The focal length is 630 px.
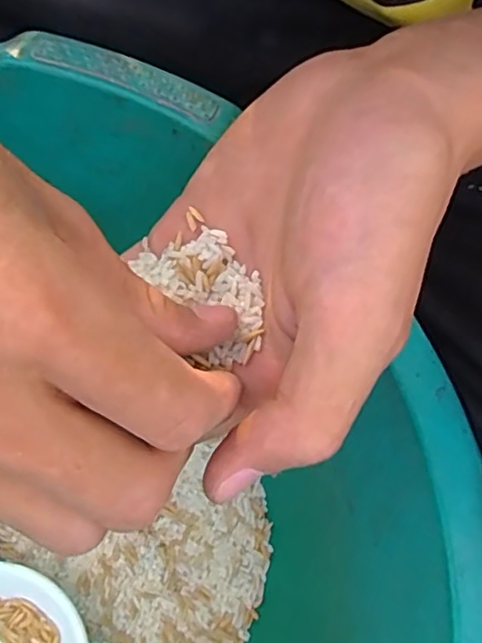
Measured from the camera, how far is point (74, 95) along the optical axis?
0.235m

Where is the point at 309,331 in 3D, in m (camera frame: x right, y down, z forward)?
(0.016, 0.002, 0.151)

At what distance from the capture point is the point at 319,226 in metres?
0.151

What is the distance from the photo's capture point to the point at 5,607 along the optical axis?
0.881ft

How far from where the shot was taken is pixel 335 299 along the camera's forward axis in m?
0.145

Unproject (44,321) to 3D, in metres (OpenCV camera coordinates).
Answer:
(-0.034, 0.000, 0.106)

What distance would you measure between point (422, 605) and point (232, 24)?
0.262 metres

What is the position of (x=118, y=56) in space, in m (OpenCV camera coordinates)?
(-0.047, -0.102, 0.238)

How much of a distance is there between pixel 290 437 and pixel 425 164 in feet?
0.232

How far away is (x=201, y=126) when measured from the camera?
231mm

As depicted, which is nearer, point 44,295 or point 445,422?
point 44,295

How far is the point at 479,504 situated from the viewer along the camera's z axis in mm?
187

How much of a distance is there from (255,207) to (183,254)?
0.026m

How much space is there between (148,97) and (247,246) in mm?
81

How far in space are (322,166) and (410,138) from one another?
0.82 inches

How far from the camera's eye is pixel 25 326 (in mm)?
105

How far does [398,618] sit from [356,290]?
0.367 ft

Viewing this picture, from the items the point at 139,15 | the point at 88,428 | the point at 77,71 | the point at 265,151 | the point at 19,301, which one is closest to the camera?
the point at 19,301

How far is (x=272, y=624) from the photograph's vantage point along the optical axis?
268 millimetres

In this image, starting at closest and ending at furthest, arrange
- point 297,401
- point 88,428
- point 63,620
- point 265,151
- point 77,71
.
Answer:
point 88,428, point 297,401, point 265,151, point 77,71, point 63,620

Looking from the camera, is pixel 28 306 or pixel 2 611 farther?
pixel 2 611

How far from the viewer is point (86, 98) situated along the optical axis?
23.5 centimetres
